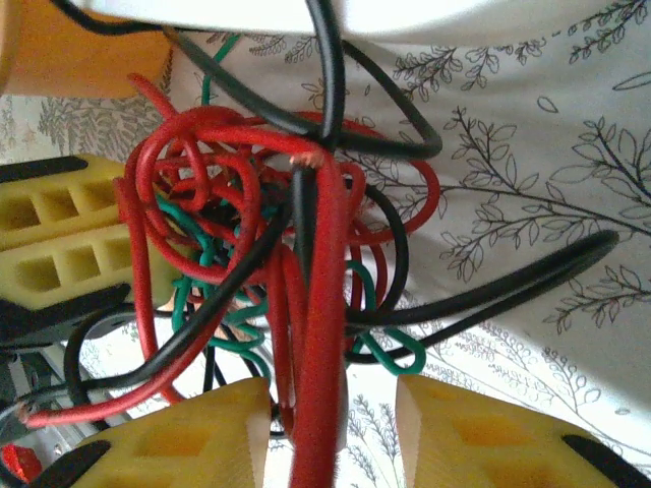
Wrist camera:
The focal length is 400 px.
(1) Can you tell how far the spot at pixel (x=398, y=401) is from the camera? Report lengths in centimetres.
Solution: The spot at pixel (x=398, y=401) lies at roughly 9 centimetres from the camera.
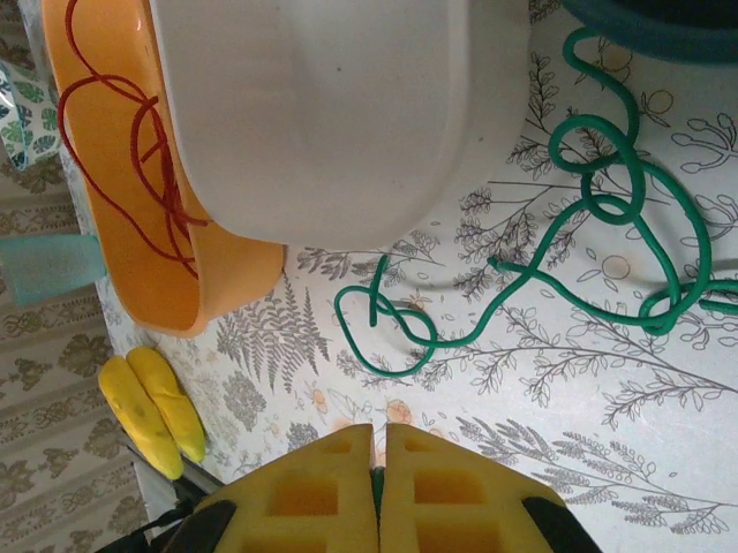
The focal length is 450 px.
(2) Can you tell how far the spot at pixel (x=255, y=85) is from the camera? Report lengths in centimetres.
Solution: The spot at pixel (x=255, y=85) lies at roughly 24 centimetres from the camera.
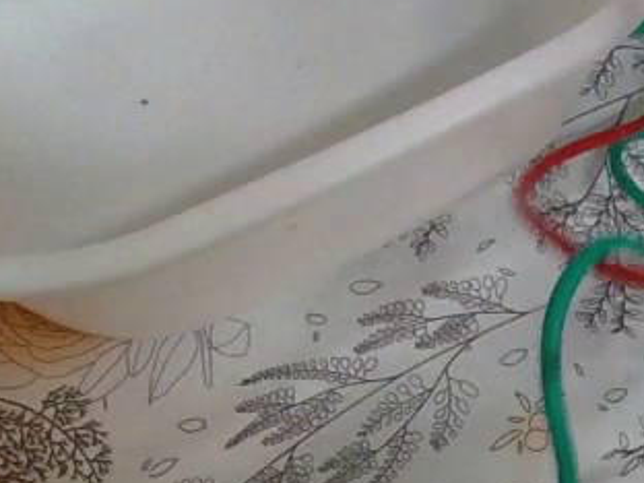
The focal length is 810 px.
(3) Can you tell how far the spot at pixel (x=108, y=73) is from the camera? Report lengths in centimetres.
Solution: The spot at pixel (x=108, y=73) lies at roughly 21 centimetres from the camera.
